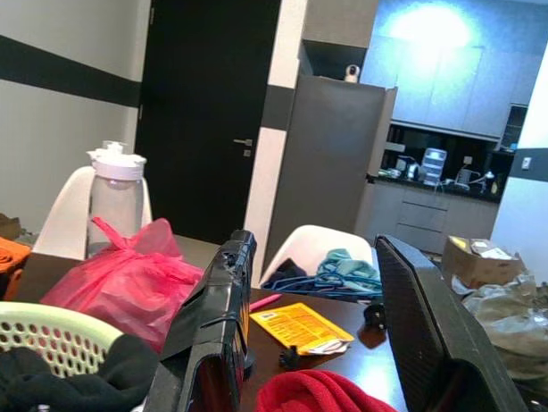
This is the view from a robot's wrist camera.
**Which one is closer up, pixel (294, 246) or pixel (386, 285)?**
Pixel (386, 285).

**Who's closer to the camera, pixel (440, 369) or pixel (153, 344)?**
Pixel (440, 369).

**How far is pixel (284, 371) from me, looking through this camera? Answer in metres.**
Approx. 0.455 meters.

